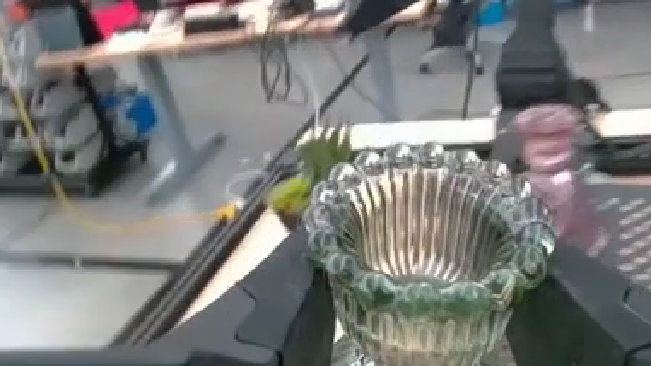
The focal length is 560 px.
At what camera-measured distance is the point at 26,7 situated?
8.652 feet

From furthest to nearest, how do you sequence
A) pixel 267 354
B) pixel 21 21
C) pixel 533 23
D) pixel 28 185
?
1. pixel 28 185
2. pixel 21 21
3. pixel 533 23
4. pixel 267 354

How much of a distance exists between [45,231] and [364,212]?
3.062m

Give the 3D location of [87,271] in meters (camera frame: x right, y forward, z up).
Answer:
(-0.999, 2.453, -0.369)

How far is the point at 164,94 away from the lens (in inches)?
117.12

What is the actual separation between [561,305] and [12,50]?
315.7 centimetres

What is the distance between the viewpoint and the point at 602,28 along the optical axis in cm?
341.1

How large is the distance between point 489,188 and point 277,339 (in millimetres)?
49

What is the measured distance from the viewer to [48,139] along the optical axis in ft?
9.773

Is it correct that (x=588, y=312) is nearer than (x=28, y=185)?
Yes

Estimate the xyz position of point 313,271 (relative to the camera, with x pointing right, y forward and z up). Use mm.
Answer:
(-2, 82, -13)

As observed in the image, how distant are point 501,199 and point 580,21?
4.073 meters

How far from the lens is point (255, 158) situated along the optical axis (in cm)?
302.8

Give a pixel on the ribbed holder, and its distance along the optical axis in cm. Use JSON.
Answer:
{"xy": [431, 269], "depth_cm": 10.3}

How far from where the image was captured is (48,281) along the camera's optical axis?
2.451m

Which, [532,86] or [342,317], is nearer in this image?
[342,317]

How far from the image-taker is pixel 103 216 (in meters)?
2.842

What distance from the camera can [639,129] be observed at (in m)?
0.706
